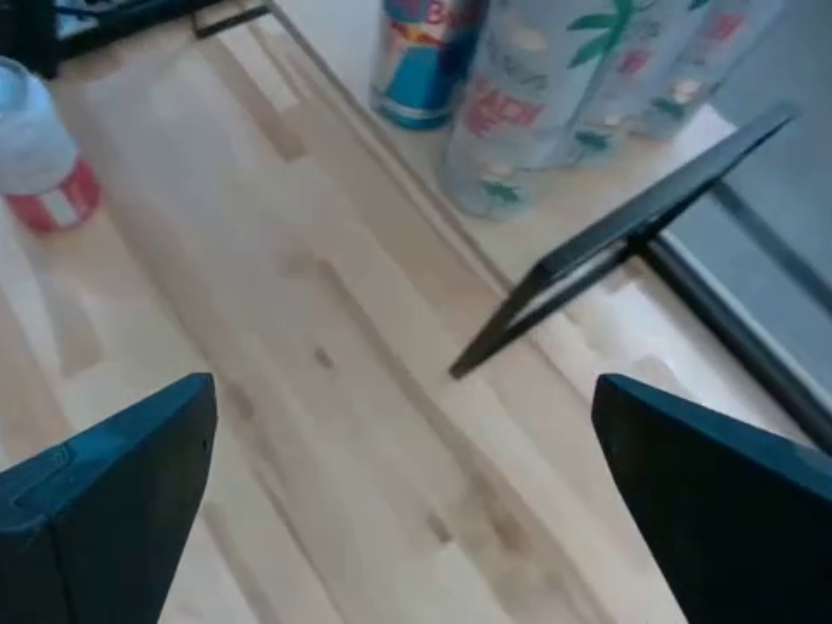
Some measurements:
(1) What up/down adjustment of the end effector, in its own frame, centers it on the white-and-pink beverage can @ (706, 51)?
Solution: 0.078 metres up
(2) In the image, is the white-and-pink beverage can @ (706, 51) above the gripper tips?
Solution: yes
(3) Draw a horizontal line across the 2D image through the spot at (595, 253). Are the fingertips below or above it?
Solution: below
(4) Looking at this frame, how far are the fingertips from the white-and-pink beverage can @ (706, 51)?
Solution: 0.277 metres
